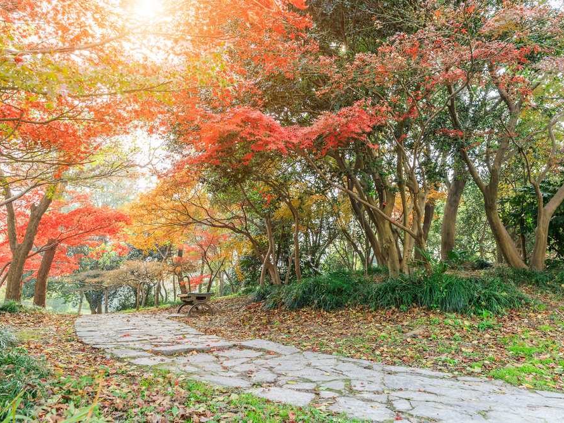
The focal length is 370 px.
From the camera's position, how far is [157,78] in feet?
12.9

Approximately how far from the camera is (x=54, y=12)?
187 inches

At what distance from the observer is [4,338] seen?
3769 mm

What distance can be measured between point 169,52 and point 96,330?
4.56 metres

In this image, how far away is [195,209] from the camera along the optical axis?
37.6ft

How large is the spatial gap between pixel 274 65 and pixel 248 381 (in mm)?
4831

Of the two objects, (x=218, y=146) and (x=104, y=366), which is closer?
(x=104, y=366)

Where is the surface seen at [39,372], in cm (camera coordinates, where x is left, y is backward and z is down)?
(191, -290, 127)

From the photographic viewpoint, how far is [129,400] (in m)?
2.63

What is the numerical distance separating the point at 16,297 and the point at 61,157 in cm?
501

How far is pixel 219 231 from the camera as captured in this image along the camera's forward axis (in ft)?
46.3

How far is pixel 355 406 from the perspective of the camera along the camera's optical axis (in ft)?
8.97

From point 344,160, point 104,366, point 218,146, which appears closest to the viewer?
point 104,366

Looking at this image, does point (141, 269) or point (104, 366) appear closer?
point (104, 366)

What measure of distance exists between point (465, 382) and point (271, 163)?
619 centimetres

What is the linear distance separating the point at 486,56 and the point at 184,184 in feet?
22.7

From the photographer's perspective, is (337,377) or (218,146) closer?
(337,377)

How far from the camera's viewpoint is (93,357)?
397 centimetres

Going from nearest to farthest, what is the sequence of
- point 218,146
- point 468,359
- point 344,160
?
1. point 468,359
2. point 218,146
3. point 344,160

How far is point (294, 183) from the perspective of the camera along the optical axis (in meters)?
9.58

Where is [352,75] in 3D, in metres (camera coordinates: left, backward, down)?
(-1.15, -5.95, -2.22)

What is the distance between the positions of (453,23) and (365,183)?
3311mm

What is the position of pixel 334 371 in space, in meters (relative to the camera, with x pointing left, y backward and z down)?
(-0.54, -3.81, 1.67)
